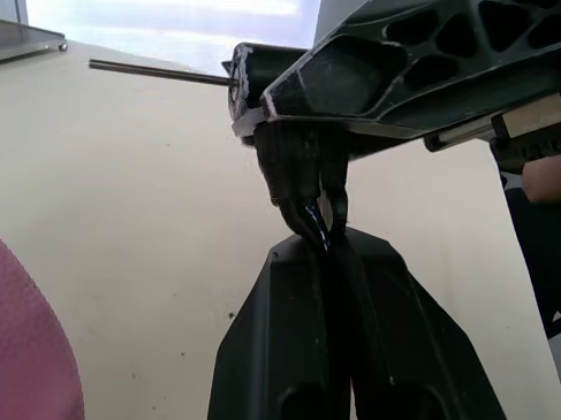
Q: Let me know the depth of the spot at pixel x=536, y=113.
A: 10.0 cm.
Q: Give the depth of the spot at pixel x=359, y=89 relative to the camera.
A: 7.7 cm.
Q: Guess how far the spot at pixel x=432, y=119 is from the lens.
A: 8.4 cm.
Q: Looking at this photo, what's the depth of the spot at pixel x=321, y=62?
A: 7.7 cm.
